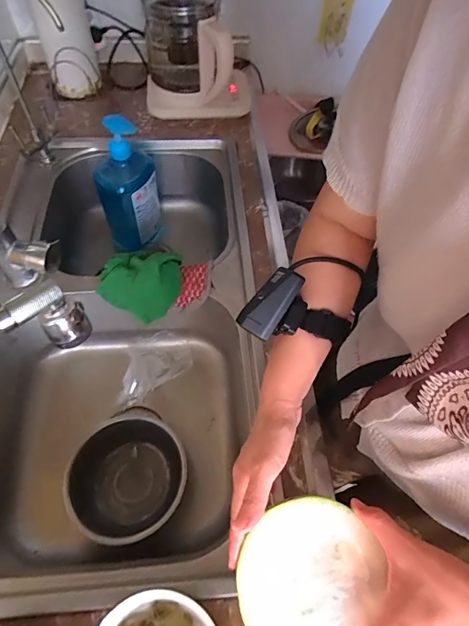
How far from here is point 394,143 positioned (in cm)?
23.7

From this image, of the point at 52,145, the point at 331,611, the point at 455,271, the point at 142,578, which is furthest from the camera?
the point at 52,145

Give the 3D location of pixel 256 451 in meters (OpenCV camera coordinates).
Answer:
(0.019, 0.120, 0.319)

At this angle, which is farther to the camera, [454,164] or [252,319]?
[252,319]

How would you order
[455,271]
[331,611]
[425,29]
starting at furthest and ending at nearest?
[331,611] → [455,271] → [425,29]

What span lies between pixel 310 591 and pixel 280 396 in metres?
0.175

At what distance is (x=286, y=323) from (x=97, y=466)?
0.451 meters

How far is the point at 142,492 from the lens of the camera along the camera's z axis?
0.592 metres

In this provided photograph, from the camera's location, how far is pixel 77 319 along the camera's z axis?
0.415 meters

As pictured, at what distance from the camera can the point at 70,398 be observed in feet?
2.187

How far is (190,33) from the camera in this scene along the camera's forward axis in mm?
690

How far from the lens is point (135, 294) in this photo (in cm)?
55.2

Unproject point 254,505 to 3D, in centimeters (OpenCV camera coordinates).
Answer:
(1.6, 15.7, 29.9)

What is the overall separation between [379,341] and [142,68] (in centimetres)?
94.1

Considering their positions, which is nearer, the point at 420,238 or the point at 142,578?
the point at 420,238

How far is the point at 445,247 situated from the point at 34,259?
1.658ft

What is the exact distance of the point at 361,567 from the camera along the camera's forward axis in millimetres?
334

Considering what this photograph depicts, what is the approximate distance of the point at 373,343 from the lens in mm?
396

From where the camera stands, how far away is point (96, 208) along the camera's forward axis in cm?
82.2

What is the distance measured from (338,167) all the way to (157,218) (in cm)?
56.2

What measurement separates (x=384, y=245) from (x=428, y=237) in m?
0.071

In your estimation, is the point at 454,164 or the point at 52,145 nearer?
the point at 454,164

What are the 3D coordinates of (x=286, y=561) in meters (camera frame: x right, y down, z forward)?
(0.047, 0.227, 0.334)
